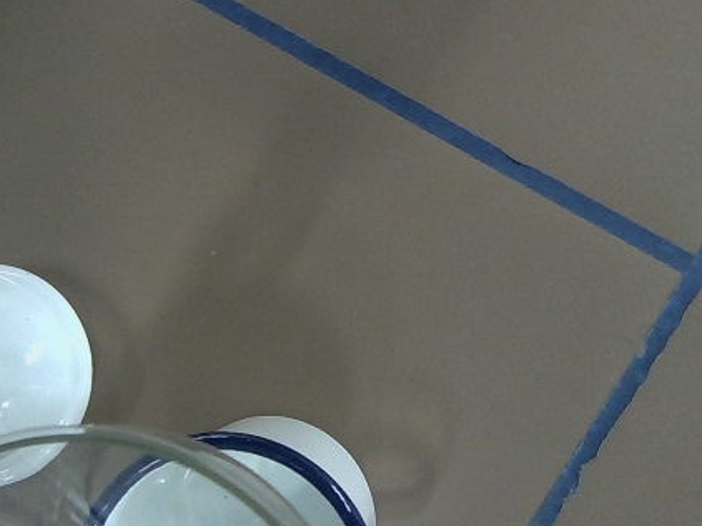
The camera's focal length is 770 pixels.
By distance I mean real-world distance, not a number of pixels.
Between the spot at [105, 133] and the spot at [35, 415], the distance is 142mm.
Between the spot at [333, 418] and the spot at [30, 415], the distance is 145mm.
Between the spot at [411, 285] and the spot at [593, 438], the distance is 107mm.
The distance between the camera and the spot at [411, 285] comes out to 367mm.
